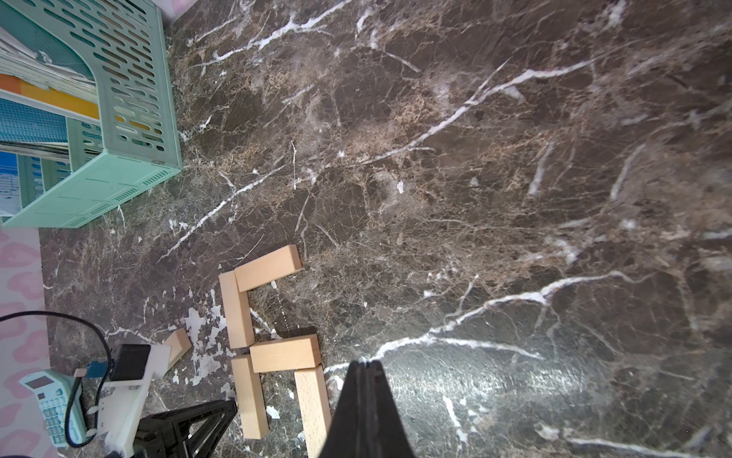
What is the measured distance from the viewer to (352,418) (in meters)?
0.067

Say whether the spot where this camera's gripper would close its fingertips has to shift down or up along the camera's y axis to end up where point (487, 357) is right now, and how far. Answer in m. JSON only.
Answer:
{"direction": "down", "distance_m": 0.054}

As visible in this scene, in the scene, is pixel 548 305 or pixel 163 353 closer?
pixel 548 305

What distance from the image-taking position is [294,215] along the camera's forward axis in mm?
305

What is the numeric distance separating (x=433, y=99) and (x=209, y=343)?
404mm

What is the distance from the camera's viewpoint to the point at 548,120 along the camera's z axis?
211mm

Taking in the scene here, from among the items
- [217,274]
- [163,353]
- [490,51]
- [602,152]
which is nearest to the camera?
[602,152]

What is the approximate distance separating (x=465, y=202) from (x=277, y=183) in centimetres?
21.7

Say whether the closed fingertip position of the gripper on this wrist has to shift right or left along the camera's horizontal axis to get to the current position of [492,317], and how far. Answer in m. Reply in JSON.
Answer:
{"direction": "right", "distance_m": 0.113}

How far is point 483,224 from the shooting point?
0.228 metres

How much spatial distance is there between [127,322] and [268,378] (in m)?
0.305

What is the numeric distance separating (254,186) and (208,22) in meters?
0.240

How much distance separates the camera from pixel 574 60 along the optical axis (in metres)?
0.204

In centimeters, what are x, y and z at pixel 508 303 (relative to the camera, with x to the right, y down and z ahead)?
(12.5, 5.9, 22.1)

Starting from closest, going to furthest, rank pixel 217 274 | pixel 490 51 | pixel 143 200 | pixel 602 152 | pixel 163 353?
pixel 602 152, pixel 490 51, pixel 163 353, pixel 217 274, pixel 143 200

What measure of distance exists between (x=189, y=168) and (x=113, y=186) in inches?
4.48

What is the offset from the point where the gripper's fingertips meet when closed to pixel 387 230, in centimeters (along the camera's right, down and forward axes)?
(2.4, -5.0, 16.6)

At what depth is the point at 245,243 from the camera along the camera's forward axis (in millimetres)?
335

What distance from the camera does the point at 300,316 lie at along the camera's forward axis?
302mm

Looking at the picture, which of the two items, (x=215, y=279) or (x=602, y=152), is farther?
(x=215, y=279)

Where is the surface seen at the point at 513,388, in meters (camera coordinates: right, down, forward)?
(0.128, 0.126, 0.218)

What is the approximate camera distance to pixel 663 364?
183 mm

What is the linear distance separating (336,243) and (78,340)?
1.947 ft

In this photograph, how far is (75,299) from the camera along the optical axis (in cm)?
50.1

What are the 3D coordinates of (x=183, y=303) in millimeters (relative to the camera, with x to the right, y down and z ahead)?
(-267, 102, 381)

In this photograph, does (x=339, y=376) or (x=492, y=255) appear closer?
(x=492, y=255)

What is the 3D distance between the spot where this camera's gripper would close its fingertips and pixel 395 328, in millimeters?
171
